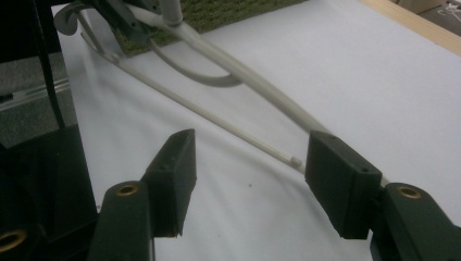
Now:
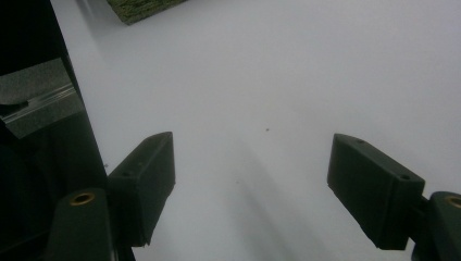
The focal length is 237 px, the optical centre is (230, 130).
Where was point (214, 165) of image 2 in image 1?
[200, 216]
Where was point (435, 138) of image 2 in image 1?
hidden
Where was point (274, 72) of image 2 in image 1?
[262, 125]
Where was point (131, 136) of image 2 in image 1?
[124, 177]
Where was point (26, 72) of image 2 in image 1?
[14, 63]
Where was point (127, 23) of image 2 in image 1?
[129, 55]
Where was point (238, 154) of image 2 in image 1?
[222, 207]
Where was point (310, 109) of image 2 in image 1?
[290, 167]
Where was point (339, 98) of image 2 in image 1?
hidden
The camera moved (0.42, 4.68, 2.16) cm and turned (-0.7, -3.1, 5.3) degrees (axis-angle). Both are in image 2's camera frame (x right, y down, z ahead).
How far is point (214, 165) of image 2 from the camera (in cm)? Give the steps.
In image 1: (200, 216)
Lens distortion: small
Corrected for the turn = (200, 216) rotated by (0.7, 3.1, -5.3) degrees = (221, 214)
Parallax in y = 214 − 165 = 49 px
Pixels from centre = 214 − 130 = 84 px
Depth = (focal length × move down − pixels from centre × move ahead) / parallax = (237 × 4.68 − 84 × 2.16) / 49 = (1109.16 − 181.44) / 49 = 927.72 / 49 = 18.9 cm
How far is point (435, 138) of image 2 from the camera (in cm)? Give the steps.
In image 1: hidden, so can't triangulate
Depth ≈ 18.4 cm
